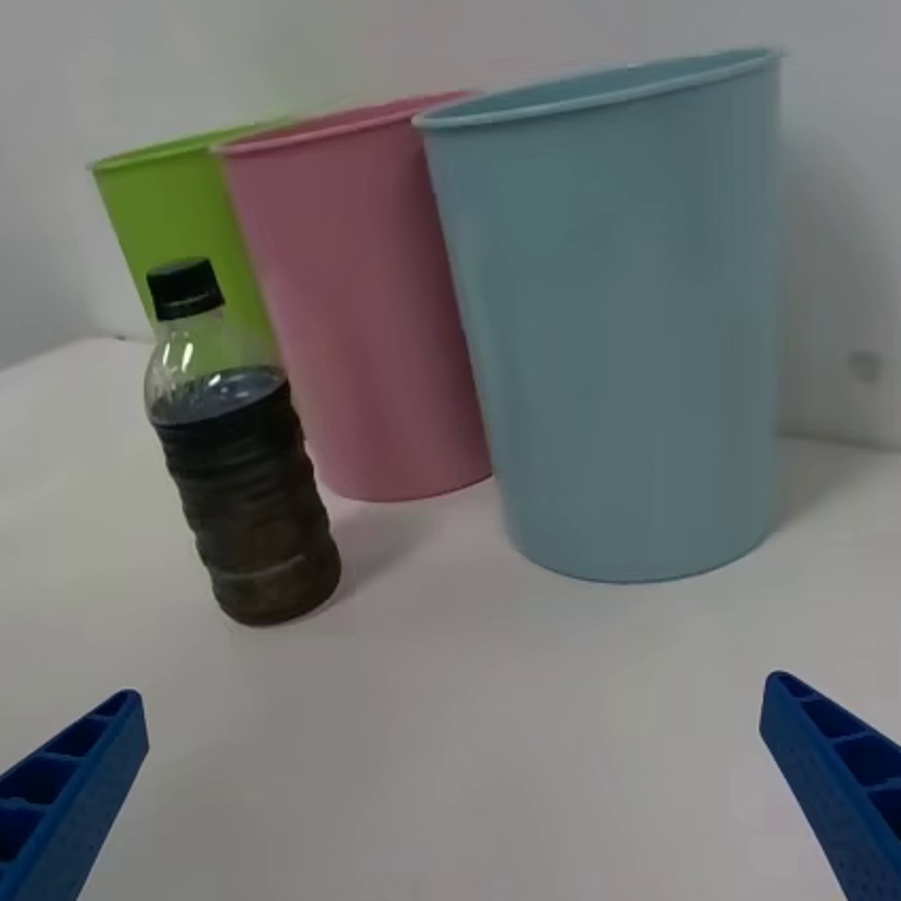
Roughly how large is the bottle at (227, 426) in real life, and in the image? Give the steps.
True span ≈ 18.3 cm
Edges: (173, 264), (291, 618)
Apparent span = √((291 − 173)² + (618 − 264)²) = 373 px
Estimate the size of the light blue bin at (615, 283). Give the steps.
True span ≈ 26.1 cm
Edges: (594, 72), (694, 571)
Apparent span = √((694 − 594)² + (571 − 72)²) = 509 px
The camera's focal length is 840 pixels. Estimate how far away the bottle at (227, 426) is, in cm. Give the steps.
Distance = focal length × true span / apparent span = 840 × 18.3 / 373 = 41.2 cm
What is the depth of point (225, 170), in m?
0.460
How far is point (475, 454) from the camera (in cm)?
52.2
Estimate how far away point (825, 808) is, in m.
0.117
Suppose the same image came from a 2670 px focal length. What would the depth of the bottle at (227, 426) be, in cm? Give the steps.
Distance = focal length × true span / apparent span = 2670 × 18.3 / 373 = 131.0 cm
